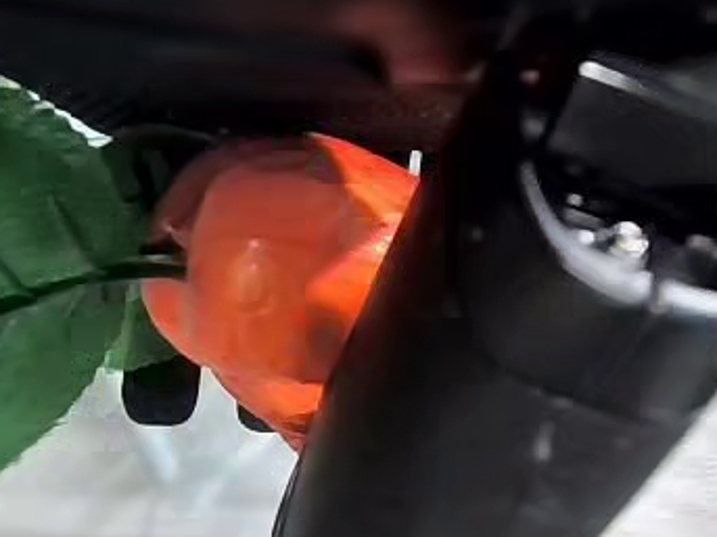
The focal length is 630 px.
Operator: What distance separates the spot at pixel (688,304) from the camera in centimetres?
Robot: Close to 4.5 centimeters.
Operator: Compute the depth of the spot at pixel (375,404) in camera coordinates. I need it in centimetres.
Robot: 6.0 centimeters or so.
Operator: How long would a straight line from the spot at pixel (310,289) to the spot at pixel (688,304) be in centimetres?
Robot: About 4.9 centimeters apart.
Operator: What depth would a depth sensor at the camera report for the spot at pixel (525,266) in centimetres?
Robot: Depth: 4.8 centimeters.
Operator: Is the spot at pixel (310,289) located more distant from the camera compared to the spot at pixel (205,32)?
Robot: Yes
Operator: Looking at this photo, is the spot at pixel (38,368) or the spot at pixel (63,36) farther from where the picture was taken?
Robot: The spot at pixel (38,368) lies farther out.
Operator: How long would a straight line from the spot at pixel (375,404) to the spot at pixel (38,368) be in centimetres?
Robot: Best guess: 6.2 centimeters.
